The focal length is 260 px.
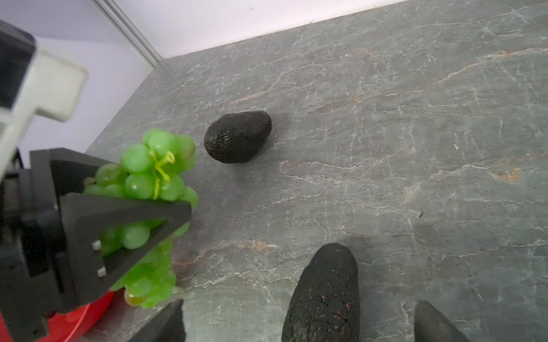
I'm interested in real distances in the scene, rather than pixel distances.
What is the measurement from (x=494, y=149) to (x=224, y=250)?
28.7cm

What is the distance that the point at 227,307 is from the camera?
0.266 m

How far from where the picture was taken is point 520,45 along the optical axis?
10.56 inches

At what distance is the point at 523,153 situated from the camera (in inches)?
8.26

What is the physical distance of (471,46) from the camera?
0.298 metres

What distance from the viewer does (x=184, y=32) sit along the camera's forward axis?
708 mm

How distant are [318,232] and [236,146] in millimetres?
148

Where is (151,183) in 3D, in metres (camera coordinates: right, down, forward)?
(-0.076, 0.007, 0.173)

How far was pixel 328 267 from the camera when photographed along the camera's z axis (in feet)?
0.635

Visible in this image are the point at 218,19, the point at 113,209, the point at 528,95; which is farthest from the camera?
the point at 218,19

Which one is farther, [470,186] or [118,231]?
[470,186]

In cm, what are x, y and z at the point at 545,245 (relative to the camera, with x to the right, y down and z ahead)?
(19.2, 4.9, 17.2)

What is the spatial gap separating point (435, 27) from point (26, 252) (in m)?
0.457

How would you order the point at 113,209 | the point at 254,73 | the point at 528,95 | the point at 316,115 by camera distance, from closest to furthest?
the point at 113,209, the point at 528,95, the point at 316,115, the point at 254,73

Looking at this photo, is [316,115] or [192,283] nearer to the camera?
[192,283]

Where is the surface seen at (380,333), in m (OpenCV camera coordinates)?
(0.080, 0.113, 0.193)

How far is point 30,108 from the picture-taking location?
0.116 metres

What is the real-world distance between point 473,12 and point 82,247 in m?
0.468

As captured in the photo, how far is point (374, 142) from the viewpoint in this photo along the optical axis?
28.9 centimetres

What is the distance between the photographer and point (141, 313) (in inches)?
12.43

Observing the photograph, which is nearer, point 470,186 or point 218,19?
point 470,186

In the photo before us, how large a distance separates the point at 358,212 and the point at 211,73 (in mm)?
470

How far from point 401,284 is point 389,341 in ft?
0.130
